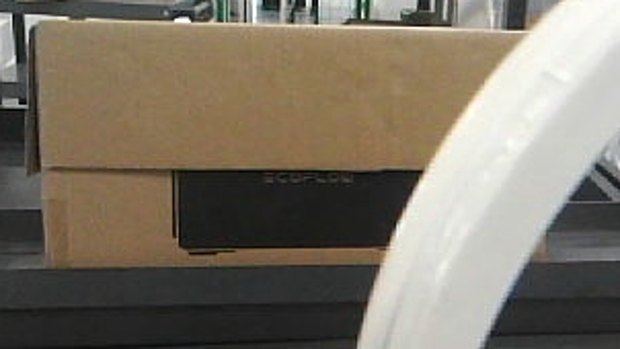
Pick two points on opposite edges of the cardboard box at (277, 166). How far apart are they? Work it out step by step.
Real size ≈ 21.3 cm
Edge pixels: (277, 27), (277, 261)
Apparent size = 261 − 27 = 234 px
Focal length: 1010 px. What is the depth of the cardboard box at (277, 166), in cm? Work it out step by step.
Distance = focal length × real size / apparent size = 1010 × 21.3 / 234 = 91.9 cm
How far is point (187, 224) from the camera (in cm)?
90.7
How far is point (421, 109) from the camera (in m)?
0.916
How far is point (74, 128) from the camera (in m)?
0.870
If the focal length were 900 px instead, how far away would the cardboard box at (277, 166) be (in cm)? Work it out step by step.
Distance = focal length × real size / apparent size = 900 × 21.3 / 234 = 81.9 cm
